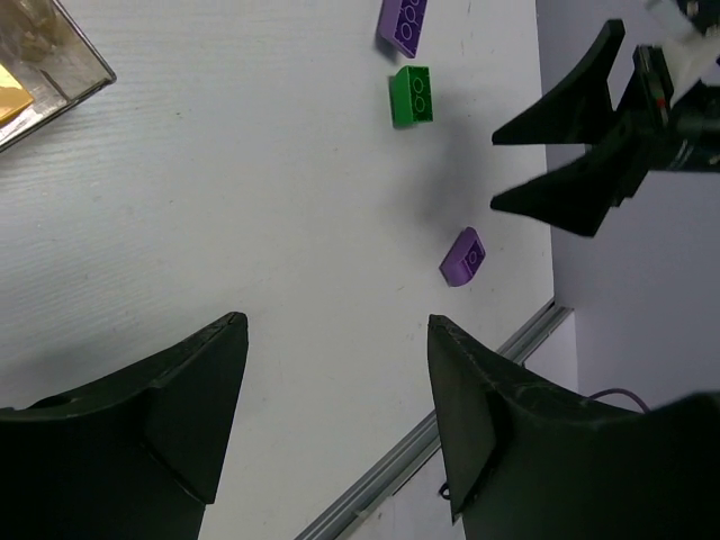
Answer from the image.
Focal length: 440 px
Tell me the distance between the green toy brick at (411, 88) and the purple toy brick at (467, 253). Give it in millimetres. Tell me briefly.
Straight line: 181 mm.

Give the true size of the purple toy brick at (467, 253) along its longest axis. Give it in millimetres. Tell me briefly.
61 mm end to end.

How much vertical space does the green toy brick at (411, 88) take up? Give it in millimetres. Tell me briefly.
It stands 23 mm high.

